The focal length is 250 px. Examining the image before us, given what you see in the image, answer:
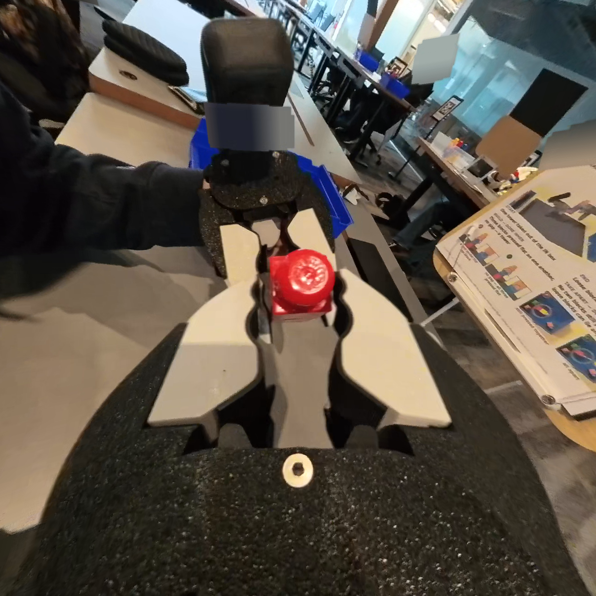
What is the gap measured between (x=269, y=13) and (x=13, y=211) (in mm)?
6498

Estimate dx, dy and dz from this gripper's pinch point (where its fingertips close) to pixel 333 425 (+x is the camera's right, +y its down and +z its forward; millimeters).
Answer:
(49, 185, 200)

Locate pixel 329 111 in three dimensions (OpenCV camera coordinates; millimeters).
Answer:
(486, -2848, 3820)

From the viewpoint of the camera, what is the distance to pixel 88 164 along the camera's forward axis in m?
0.259

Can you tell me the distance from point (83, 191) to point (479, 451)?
35.5 centimetres

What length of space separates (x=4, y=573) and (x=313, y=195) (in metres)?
0.347

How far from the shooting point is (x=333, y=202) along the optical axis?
1.827 feet

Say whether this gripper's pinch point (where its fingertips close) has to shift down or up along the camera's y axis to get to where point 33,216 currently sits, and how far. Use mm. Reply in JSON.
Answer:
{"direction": "up", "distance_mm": 68}

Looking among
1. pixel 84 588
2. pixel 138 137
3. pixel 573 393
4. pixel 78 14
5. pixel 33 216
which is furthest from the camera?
pixel 78 14

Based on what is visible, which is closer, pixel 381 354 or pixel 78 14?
pixel 381 354

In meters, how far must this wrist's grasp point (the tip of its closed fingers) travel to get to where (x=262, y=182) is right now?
0.097

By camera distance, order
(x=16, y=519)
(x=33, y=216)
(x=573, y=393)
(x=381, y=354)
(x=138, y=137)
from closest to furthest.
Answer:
(x=381, y=354) < (x=16, y=519) < (x=33, y=216) < (x=573, y=393) < (x=138, y=137)

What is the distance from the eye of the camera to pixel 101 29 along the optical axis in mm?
2180

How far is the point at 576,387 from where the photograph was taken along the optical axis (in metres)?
0.303

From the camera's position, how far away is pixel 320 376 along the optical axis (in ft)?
1.244

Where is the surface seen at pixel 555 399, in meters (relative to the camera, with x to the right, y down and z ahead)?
(0.314, 0.125, 0.305)

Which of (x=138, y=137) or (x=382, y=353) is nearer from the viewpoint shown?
(x=382, y=353)

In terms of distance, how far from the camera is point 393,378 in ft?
0.231

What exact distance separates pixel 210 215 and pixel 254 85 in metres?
0.087

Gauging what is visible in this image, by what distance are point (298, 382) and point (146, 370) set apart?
0.304 m

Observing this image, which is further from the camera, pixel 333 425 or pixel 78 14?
pixel 78 14

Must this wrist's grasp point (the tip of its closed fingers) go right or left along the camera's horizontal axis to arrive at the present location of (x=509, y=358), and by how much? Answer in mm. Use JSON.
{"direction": "right", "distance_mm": 288}

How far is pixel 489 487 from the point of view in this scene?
0.049m

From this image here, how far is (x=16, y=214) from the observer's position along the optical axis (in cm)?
23.4

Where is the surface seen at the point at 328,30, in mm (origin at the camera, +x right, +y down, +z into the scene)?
(605, -5352, 4999)

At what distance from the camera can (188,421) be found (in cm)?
6.1

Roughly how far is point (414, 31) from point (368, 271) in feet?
23.021
